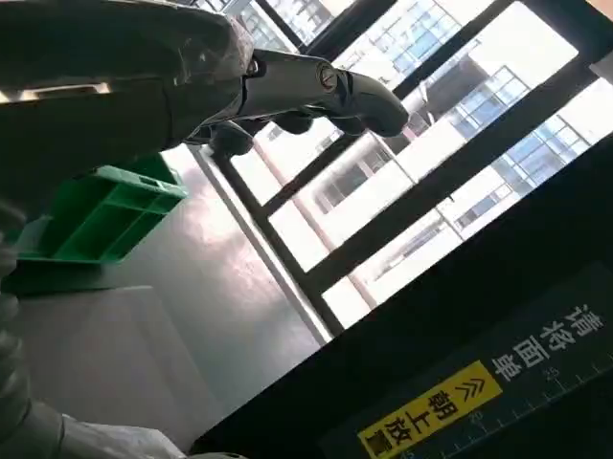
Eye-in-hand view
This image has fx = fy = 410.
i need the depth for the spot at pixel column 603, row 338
22.2 centimeters.

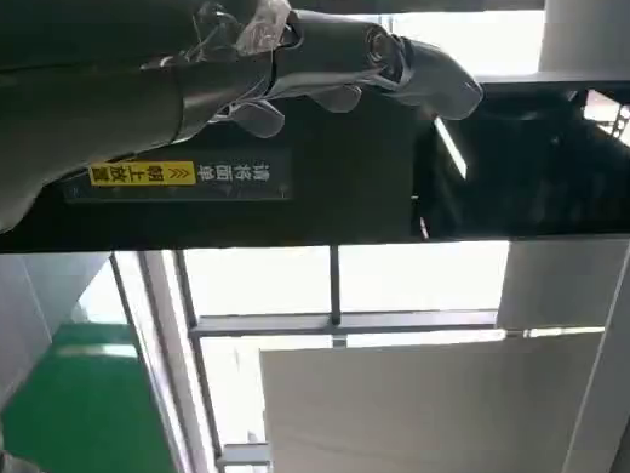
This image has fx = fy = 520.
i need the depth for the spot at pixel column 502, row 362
294.4 centimeters.

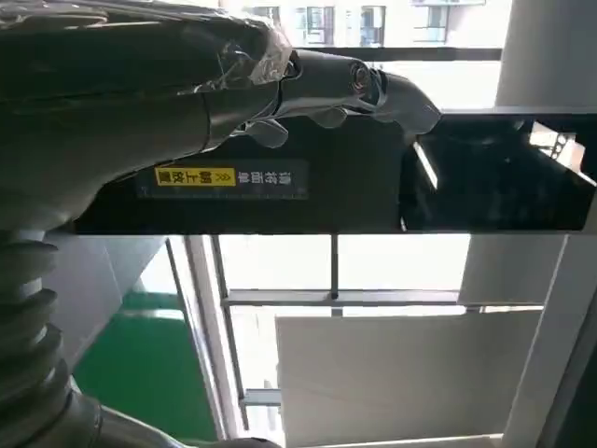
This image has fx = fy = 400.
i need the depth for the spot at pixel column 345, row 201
47.0 centimeters.

